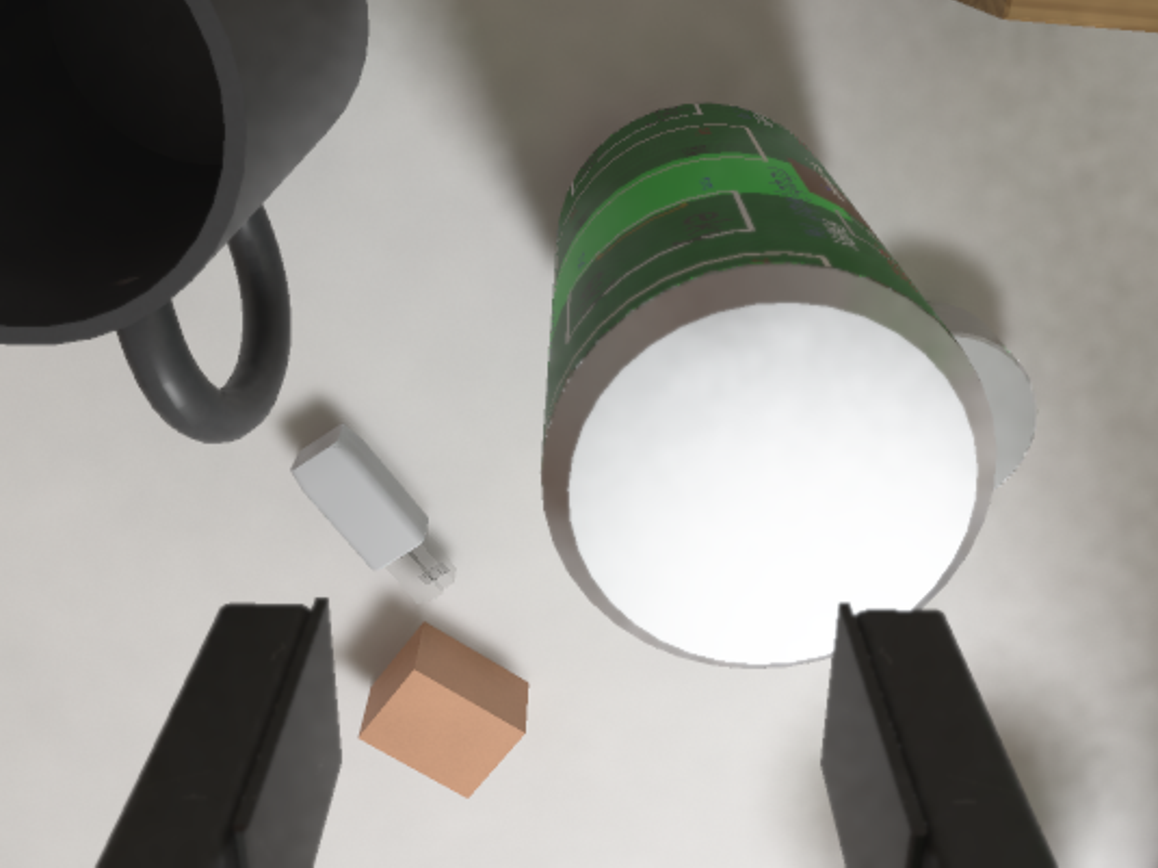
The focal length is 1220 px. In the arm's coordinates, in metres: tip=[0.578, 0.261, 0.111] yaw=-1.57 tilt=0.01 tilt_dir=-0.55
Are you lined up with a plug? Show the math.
Plug: pixel (373, 511)
Going straight down, the gripper lands at: (583, 489)
Gap right in the picture ≈ -0.050 m
Gap up in the picture ≈ -0.066 m
Picture right, in the arm's axes = (cos(yaw), sin(yaw)) = (cos(-1.57), sin(-1.57)) = (0.001, -1.000)
Picture up, in the arm's axes = (-sin(yaw), cos(yaw)) = (1.000, 0.001)
Move = gap right · picture right + gap up · picture up = -0.050 · (0.001, -1.000) + (-0.066) · (1.000, 0.001) = (-0.066, 0.050) m
New position = tip + move = (0.578, 0.261) + (-0.066, 0.050) = (0.512, 0.311) m
Length of the move = √((-0.066)² + 0.050²) = 0.083 m
Lined up (within 0.02 m)? 0.083 ≥ 0.02, so no
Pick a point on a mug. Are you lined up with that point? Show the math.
Mug: pixel (48, 85)
Going straight down, the gripper lands at: (583, 489)
Gap right in the picture ≈ -0.112 m
Gap up in the picture ≈ 0.036 m
Picture right, in the arm's axes = (cos(yaw), sin(yaw)) = (cos(-1.57), sin(-1.57)) = (0.001, -1.000)
Picture up, in the arm's axes = (-sin(yaw), cos(yaw)) = (1.000, 0.001)
Move = gap right · picture right + gap up · picture up = -0.112 · (0.001, -1.000) + 0.036 · (1.000, 0.001) = (0.036, 0.112) m
New position = tip + move = (0.578, 0.261) + (0.036, 0.112) = (0.614, 0.373) m
Length of the move = √(0.036² + 0.112²) = 0.118 m
Lined up (within 0.02 m)? 0.118 ≥ 0.02, so no
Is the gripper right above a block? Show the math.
Block: pixel (444, 711)
Going straight down, the gripper lands at: (583, 489)
Gap right in the picture ≈ -0.034 m
Gap up in the picture ≈ -0.120 m
Picture right, in the arm's axes = (cos(yaw), sin(yaw)) = (cos(-1.57), sin(-1.57)) = (0.001, -1.000)
Picture up, in the arm's axes = (-sin(yaw), cos(yaw)) = (1.000, 0.001)
Move = gap right · picture right + gap up · picture up = -0.034 · (0.001, -1.000) + (-0.120) · (1.000, 0.001) = (-0.120, 0.034) m
New position = tip + move = (0.578, 0.261) + (-0.120, 0.034) = (0.458, 0.295) m
Length of the move = √((-0.120)² + 0.034²) = 0.125 m
Lined up (within 0.02 m)? 0.125 ≥ 0.02, so no
